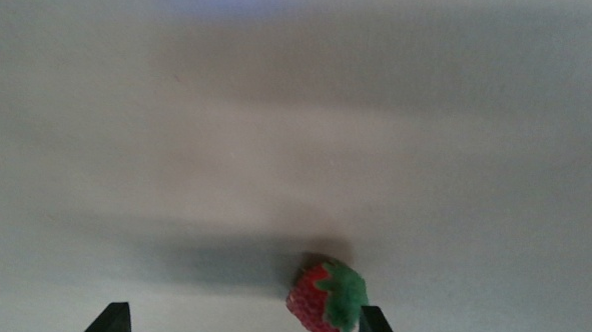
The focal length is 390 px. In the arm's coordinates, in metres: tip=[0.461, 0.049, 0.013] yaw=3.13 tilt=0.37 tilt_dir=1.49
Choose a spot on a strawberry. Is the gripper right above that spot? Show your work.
Strawberry: pixel (326, 299)
Where the gripper would land: (251, 276)
Gap right in the picture ≈ 0.033 m
Gap up in the picture ≈ 0.008 m, after correcting for the viewing angle (in raw pixels, the point is below the landing spot)
Picture right, in the arm's axes = (cos(yaw), sin(yaw)) = (cos(3.13), sin(3.13)) = (-1.000, 0.012)
Picture up, in the arm's axes = (-sin(yaw), cos(yaw)) = (-0.012, -1.000)
Move = gap right × picture right + gap up × picture up = 0.033 × (-1.000, 0.012) + 0.008 × (-0.012, -1.000) = (-0.033, -0.008) m
Goal = tip + move = (0.461, 0.049) + (-0.033, -0.008) = (0.428, 0.041) m
Length of the move = √((-0.033)² + (-0.008)²) = 0.034 m
Lined up (within 0.02 m)? 0.034 ≥ 0.02, so no
